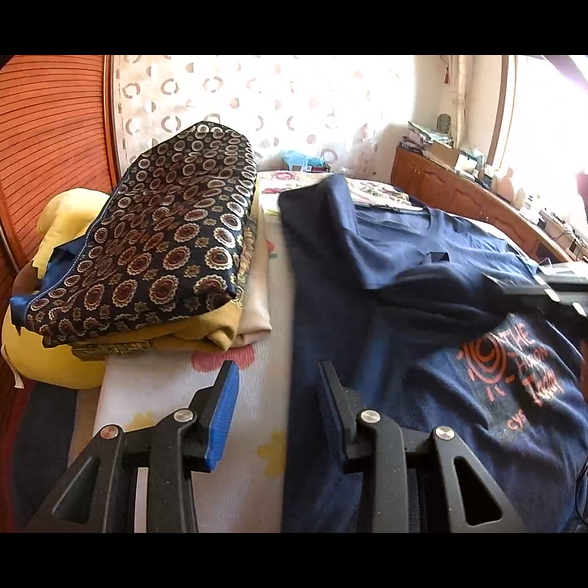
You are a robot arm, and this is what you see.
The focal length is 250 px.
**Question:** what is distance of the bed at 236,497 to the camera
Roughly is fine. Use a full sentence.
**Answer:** The camera is separated from the bed at 236,497 by 86 millimeters.

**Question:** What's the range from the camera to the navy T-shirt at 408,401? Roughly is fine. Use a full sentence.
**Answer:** In camera coordinates, the navy T-shirt at 408,401 has a depth of 131 millimeters.

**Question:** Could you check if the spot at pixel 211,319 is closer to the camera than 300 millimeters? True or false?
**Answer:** True.

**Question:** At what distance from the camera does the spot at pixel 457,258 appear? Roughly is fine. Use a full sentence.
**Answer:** The z-distance from the camera to the spot at pixel 457,258 is 275 millimeters.

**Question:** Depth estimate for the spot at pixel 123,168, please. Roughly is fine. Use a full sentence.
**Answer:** Seen from the camera, the spot at pixel 123,168 lies at a depth of 1479 millimeters.

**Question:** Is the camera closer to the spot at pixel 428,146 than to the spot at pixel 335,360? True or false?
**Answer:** False.

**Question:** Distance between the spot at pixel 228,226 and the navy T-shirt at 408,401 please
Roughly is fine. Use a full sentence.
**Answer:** In the real scene, the spot at pixel 228,226 and the navy T-shirt at 408,401 are separated by 149 millimeters, point to point.

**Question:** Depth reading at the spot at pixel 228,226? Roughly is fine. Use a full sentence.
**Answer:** The distance from the camera to the spot at pixel 228,226 is 145 millimeters.

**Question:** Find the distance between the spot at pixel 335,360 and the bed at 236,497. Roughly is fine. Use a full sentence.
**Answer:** The straight-line distance between the spot at pixel 335,360 and the bed at 236,497 is 94 millimeters.

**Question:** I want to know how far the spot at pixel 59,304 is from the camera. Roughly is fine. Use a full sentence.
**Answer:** Along the camera's viewing axis, the spot at pixel 59,304 is 117 millimeters out.

